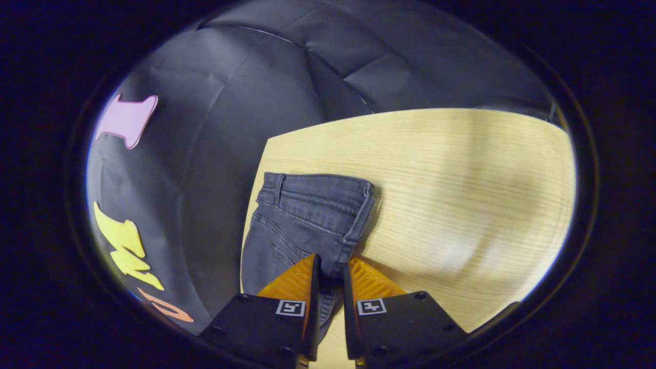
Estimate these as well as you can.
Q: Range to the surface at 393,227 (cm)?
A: 11.5
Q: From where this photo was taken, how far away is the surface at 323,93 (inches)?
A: 19.4
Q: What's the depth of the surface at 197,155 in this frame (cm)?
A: 32.7
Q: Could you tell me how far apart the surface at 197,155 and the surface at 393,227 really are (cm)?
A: 47.4
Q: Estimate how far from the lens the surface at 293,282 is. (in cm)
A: 8.9
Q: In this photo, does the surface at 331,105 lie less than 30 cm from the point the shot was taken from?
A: no
